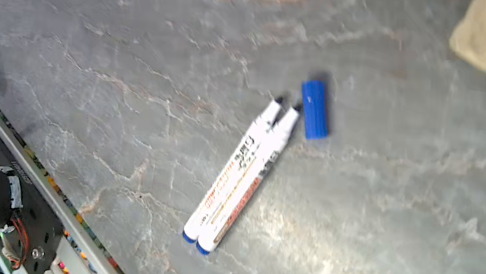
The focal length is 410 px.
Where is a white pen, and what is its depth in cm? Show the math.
Pixel: (244, 153)
Endpoints: (187, 241), (278, 100)
Size in the image = √((278 - 187)² + (241 - 100)²) = 168 px
True size ≈ 11.9 cm
Depth = focal length · true size / size in the image = 410 · 11.9 / 168 = 29.0 cm
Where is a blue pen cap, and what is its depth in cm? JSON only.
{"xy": [314, 86], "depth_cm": 25.6}
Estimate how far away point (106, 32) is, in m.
0.401
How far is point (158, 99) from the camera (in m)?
0.353
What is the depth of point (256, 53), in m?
0.296
